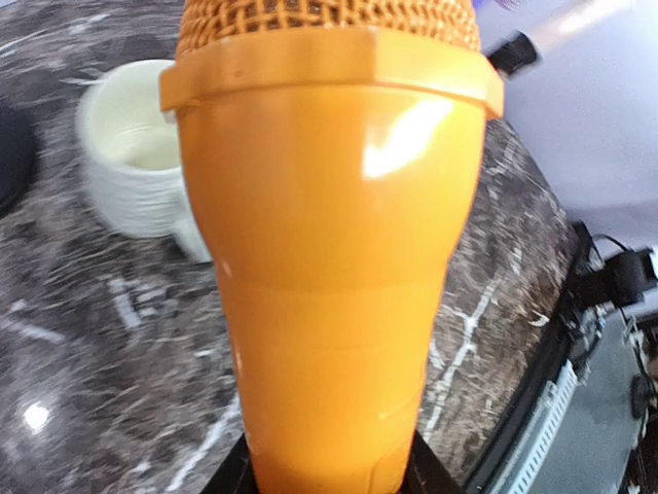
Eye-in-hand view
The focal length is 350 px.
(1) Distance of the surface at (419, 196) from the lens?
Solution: 4.4 centimetres
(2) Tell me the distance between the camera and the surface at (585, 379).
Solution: 44.4 centimetres
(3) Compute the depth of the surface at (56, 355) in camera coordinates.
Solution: 18.2 centimetres
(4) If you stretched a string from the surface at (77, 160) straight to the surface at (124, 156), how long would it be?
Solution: 4.5 centimetres
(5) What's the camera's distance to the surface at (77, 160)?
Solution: 22.8 centimetres
